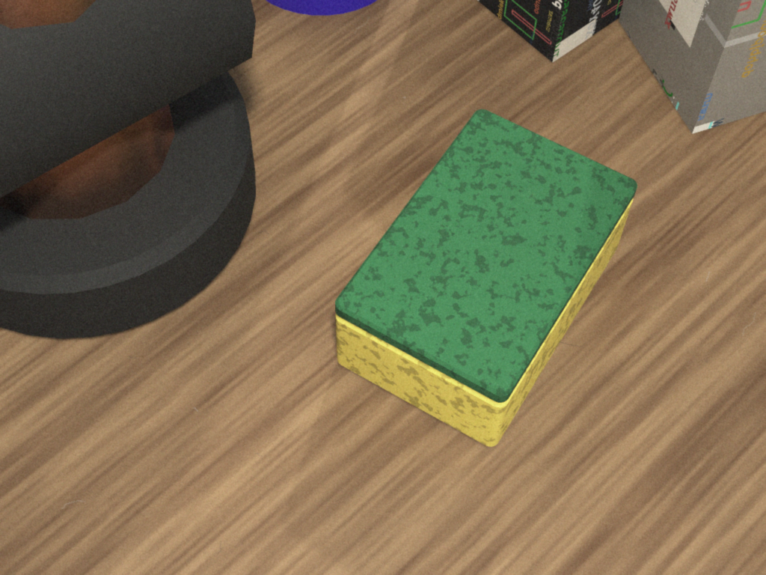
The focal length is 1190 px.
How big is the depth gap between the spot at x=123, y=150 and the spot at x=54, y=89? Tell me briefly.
by 0.049 meters
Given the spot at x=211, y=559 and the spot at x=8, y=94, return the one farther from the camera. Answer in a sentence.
The spot at x=211, y=559 is further away.
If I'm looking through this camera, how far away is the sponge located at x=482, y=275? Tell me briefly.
About 0.353 meters.
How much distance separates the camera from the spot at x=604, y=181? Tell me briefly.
0.372 meters.
